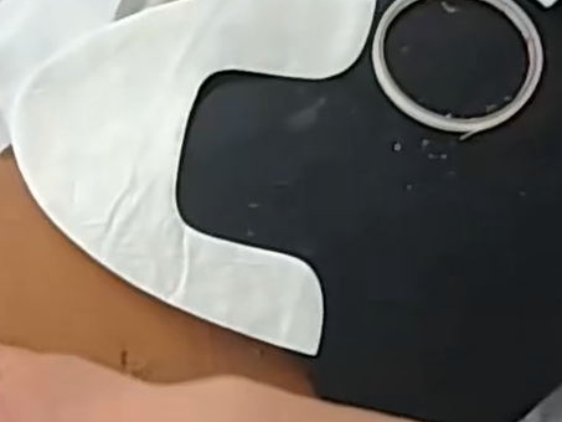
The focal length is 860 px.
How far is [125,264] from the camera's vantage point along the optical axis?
1.355ft

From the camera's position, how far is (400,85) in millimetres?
452

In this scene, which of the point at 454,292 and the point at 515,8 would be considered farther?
the point at 515,8

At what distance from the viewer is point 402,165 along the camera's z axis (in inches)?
17.26

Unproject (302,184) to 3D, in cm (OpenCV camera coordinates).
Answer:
(1.0, -1.3, 42.8)

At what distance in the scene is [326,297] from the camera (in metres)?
0.410

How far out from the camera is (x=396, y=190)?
0.433 meters

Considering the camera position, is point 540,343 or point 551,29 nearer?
point 540,343

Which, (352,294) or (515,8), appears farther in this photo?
(515,8)

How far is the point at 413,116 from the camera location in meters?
0.448

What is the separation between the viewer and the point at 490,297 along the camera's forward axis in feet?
1.378

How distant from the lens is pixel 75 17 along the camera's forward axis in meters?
0.436

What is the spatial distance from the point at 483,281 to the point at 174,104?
0.563 feet

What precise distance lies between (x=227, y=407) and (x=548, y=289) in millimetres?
175

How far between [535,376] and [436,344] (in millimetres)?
45

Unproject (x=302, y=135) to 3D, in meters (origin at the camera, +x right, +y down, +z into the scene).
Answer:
(0.010, -0.038, 0.437)

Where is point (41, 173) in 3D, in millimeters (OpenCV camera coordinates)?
(-122, -19, 425)

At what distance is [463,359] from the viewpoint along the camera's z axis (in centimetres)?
40.7

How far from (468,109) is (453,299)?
10.0 cm

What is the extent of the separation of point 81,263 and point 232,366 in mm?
90

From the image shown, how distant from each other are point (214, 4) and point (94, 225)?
0.427 ft
